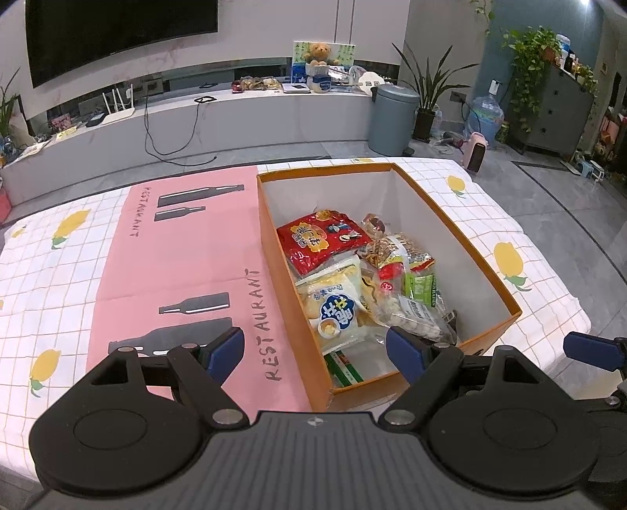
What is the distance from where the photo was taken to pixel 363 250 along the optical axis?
41.1 cm

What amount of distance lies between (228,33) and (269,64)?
320 millimetres

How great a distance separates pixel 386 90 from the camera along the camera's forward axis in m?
1.319

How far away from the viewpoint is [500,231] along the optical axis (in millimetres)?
505

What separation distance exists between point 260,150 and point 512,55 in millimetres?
2212

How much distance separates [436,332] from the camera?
0.958 ft

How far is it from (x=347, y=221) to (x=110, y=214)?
1.483ft

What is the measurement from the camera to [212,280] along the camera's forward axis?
0.382 metres

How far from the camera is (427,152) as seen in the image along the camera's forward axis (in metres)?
1.654

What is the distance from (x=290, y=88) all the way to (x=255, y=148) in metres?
0.398

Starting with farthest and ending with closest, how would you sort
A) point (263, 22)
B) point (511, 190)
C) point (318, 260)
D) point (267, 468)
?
point (511, 190), point (263, 22), point (318, 260), point (267, 468)

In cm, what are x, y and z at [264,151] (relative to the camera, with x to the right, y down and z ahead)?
(-27.5, -60.5, 150.1)

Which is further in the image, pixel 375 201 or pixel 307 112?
pixel 307 112

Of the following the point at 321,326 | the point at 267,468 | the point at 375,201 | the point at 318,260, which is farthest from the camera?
the point at 375,201

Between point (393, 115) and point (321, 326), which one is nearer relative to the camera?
point (321, 326)

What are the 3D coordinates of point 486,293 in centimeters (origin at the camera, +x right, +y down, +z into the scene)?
(19.1, 3.4, 28.6)

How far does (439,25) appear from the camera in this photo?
4.464 ft

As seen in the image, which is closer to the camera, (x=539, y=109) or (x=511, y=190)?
(x=511, y=190)

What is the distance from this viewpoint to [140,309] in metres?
0.338

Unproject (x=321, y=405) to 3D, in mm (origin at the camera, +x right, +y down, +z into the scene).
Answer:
(5, 122, 230)

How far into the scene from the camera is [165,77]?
1.273 metres

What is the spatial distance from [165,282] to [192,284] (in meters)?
0.042

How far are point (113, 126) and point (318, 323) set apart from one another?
1.555 meters
